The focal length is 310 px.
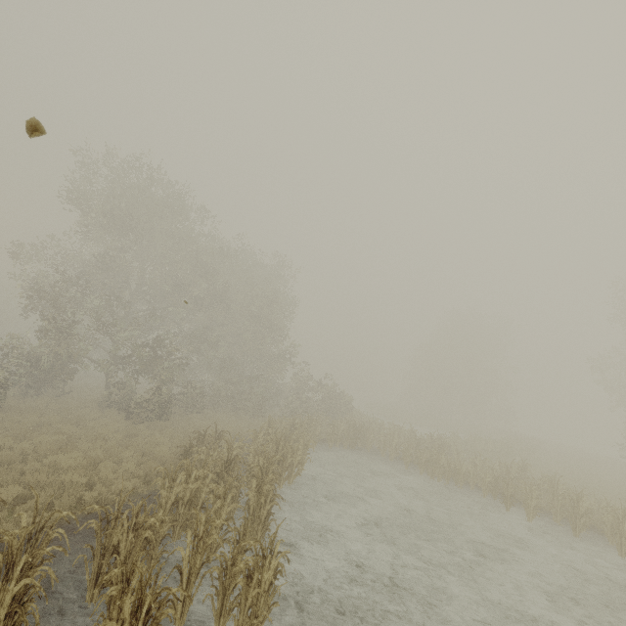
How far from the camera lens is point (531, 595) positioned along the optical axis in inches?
316

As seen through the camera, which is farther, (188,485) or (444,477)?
(444,477)

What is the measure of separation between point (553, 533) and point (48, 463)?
18202 mm

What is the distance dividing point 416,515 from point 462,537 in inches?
65.8

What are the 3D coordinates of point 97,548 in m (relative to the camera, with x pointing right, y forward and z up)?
(-3.85, 5.59, -4.20)

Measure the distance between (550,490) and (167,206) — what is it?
26067 mm

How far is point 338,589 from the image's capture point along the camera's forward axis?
702 cm

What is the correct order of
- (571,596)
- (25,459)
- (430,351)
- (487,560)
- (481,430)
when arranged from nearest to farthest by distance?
1. (571,596)
2. (487,560)
3. (25,459)
4. (481,430)
5. (430,351)

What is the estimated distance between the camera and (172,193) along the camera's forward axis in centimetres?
2364

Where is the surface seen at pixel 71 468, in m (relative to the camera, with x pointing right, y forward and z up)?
(-7.46, 9.69, -4.80)

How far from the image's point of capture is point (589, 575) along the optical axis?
30.9 ft

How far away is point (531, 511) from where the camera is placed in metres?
12.9

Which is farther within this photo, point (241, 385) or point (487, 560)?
point (241, 385)

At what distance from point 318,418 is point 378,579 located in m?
15.5

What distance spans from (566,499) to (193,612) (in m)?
14.9

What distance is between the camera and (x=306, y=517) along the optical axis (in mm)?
10203

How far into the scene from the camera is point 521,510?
1425cm

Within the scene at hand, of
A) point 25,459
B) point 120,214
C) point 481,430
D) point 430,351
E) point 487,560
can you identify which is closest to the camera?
point 487,560

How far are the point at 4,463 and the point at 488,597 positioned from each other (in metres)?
14.1

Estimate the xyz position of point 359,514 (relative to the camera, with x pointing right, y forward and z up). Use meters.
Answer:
(1.65, 11.12, -7.17)

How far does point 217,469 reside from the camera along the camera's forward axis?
9250mm

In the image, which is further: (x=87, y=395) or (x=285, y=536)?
(x=87, y=395)

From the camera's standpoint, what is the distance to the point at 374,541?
9.43 metres
